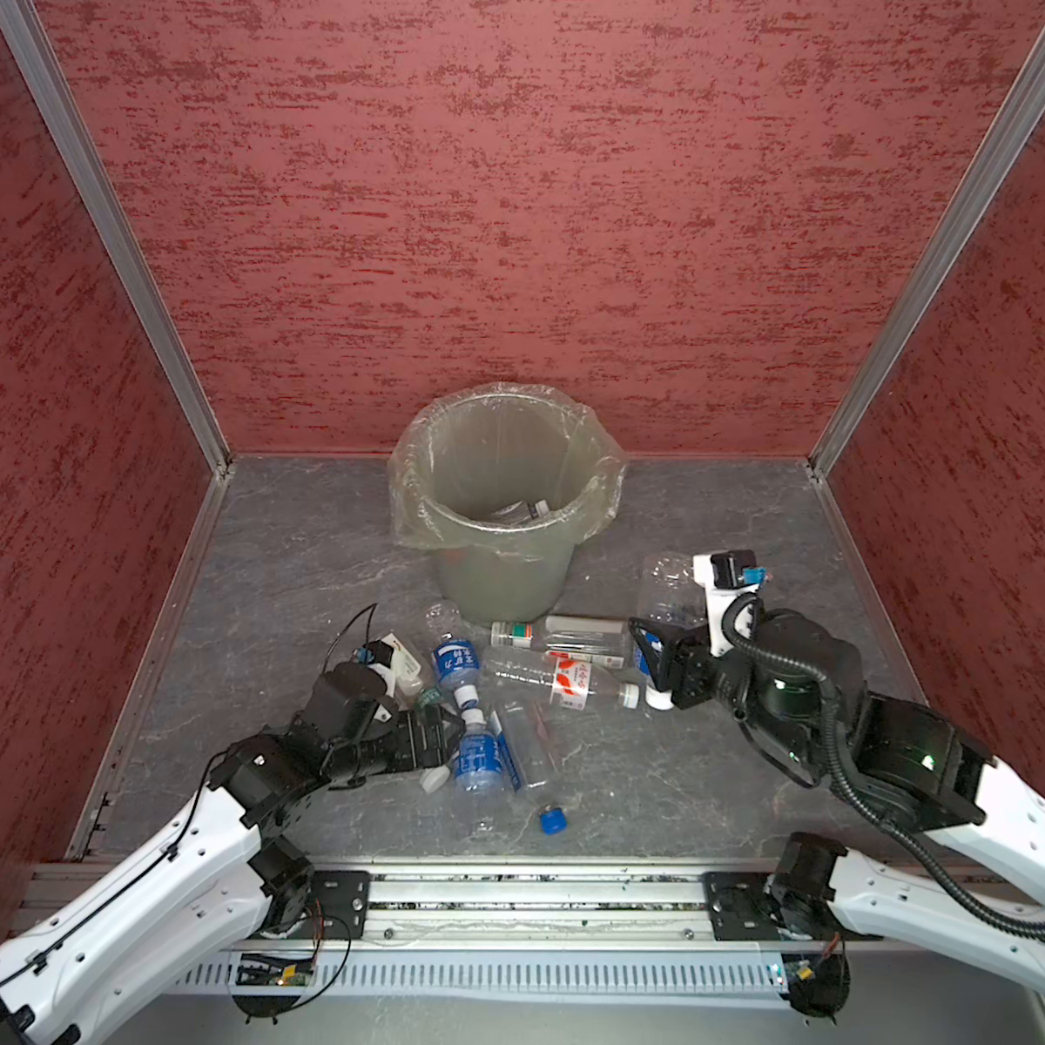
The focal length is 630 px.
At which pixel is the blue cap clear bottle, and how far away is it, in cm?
(527, 733), 86.7 cm
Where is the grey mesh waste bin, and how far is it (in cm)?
(504, 483), 100.8 cm
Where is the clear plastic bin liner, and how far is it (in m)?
(481, 472), 1.023 m
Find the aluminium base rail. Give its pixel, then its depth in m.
(611, 907), 0.770 m
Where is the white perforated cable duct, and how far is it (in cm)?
(306, 970), 72.5 cm
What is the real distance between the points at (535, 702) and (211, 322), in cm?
80.3
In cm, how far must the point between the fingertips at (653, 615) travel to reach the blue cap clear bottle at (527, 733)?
30.6
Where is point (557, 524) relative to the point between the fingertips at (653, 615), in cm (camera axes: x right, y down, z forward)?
-8.9, -9.4, 11.6
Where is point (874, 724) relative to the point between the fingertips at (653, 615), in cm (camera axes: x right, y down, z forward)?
12.4, 5.6, -18.2
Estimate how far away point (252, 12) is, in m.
0.717
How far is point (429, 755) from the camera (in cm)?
69.8
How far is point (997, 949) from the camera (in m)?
0.523
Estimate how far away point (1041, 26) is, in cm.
73.2
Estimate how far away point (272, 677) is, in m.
0.953
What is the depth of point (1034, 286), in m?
0.787
